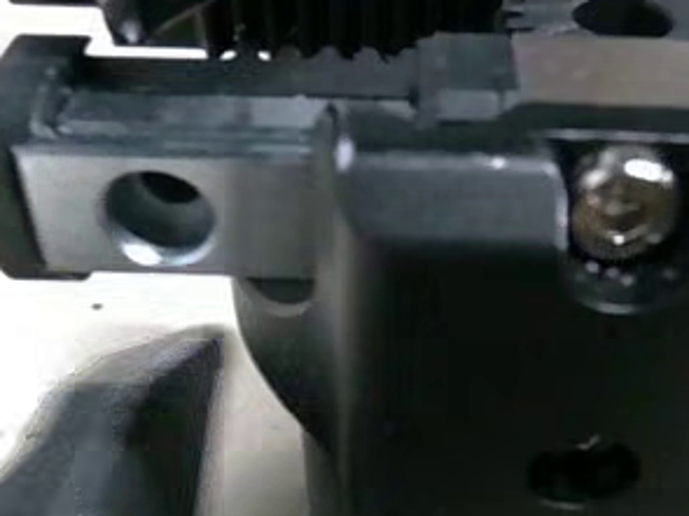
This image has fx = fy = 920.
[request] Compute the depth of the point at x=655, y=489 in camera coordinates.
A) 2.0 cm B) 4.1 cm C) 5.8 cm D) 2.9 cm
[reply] C
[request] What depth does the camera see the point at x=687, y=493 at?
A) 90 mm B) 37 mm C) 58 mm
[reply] C
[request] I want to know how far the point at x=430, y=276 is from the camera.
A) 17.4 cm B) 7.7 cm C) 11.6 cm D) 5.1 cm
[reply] D
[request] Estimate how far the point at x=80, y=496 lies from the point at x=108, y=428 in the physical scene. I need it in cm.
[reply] 0.6 cm
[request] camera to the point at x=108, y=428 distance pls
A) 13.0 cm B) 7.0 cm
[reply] B
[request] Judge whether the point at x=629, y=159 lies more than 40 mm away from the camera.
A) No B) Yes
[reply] B
